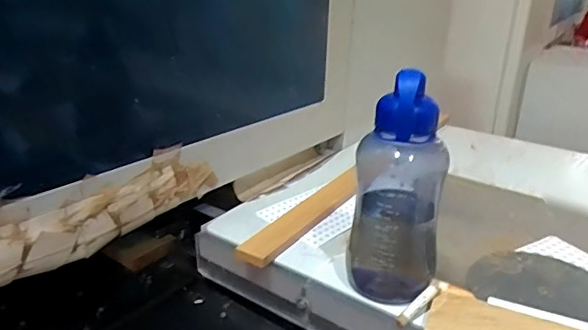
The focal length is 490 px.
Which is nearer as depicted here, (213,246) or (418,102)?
(418,102)

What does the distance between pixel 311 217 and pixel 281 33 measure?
0.421 metres

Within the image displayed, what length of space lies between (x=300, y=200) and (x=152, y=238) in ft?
0.866

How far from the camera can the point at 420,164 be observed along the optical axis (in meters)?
0.569

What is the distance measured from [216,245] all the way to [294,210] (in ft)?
0.428

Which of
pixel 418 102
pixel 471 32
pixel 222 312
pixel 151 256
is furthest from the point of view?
pixel 471 32

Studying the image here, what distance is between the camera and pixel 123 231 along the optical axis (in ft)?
2.005

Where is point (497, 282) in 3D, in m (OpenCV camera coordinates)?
(0.255, 0.148, 0.613)

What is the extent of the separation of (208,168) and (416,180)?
287mm

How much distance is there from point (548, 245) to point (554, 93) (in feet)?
5.417

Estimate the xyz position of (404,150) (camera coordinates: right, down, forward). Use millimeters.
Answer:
(120, -16, 531)

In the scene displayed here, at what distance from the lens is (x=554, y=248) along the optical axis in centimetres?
68.3

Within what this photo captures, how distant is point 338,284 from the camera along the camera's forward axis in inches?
23.97

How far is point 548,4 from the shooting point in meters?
1.767

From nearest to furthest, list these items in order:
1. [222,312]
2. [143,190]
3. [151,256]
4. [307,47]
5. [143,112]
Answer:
[143,190] < [222,312] < [151,256] < [307,47] < [143,112]

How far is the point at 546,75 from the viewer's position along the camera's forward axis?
2.135m

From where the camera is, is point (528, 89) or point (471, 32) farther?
point (528, 89)

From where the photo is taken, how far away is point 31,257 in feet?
1.689

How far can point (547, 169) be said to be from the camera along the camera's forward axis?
0.940 meters

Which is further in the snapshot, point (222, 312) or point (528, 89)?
point (528, 89)

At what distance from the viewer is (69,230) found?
21.51 inches

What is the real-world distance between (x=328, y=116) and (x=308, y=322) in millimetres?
412

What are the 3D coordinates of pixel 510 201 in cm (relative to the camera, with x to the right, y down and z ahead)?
(36.7, 6.3, 83.0)
